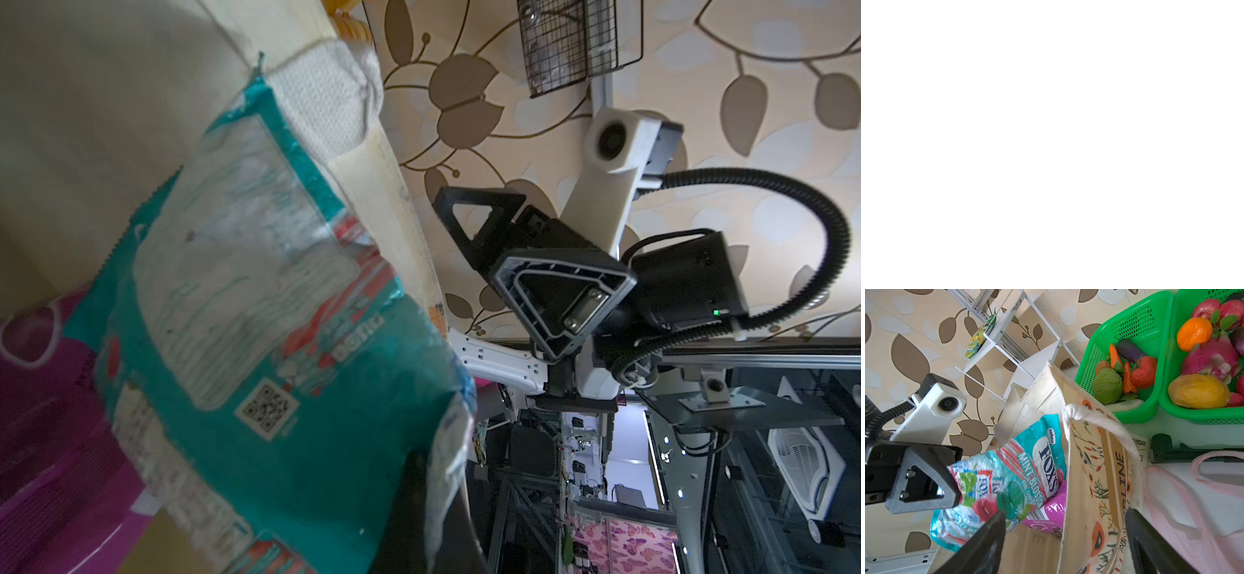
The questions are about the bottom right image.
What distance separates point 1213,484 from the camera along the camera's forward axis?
24.2cm

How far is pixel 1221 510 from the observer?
240mm

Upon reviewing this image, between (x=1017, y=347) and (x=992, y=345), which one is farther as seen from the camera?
(x=1017, y=347)

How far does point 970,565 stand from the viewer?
6.5 cm

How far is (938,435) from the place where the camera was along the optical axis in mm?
222

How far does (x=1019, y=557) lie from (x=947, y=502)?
0.205 meters

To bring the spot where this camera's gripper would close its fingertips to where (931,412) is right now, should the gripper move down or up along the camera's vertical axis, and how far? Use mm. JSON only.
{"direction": "up", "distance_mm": 70}

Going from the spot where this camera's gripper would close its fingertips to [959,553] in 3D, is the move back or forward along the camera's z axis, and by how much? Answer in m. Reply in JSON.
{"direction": "back", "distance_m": 0.029}

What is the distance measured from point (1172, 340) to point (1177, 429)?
0.185 m

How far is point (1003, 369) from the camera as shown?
0.829 meters

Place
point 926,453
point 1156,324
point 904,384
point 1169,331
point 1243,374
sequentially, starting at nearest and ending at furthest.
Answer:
point 926,453, point 1243,374, point 1169,331, point 1156,324, point 904,384

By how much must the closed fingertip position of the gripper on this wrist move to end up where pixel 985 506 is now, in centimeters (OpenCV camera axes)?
(-7.4, 2.0, 6.9)

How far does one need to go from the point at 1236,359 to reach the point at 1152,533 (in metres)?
0.371

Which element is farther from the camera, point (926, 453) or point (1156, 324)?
point (1156, 324)

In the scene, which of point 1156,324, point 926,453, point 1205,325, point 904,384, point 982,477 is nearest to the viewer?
point 982,477

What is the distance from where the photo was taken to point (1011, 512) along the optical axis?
169 mm

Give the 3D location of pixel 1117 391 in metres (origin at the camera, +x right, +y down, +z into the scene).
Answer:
(0.173, -0.102, 0.419)

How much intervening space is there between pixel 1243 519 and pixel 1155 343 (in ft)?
1.468

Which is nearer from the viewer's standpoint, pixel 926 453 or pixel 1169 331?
pixel 926 453

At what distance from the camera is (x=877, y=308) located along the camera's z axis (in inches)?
21.71

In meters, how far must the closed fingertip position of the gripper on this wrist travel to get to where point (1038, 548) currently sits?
0.293

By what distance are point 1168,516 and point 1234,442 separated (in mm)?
170

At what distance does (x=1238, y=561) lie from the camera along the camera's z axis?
208mm

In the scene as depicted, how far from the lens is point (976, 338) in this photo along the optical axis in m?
0.562

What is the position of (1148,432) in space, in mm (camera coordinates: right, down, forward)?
(233, 1, 373)

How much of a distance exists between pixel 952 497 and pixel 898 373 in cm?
65.8

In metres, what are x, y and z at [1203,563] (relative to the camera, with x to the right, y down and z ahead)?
(0.218, 0.180, 0.219)
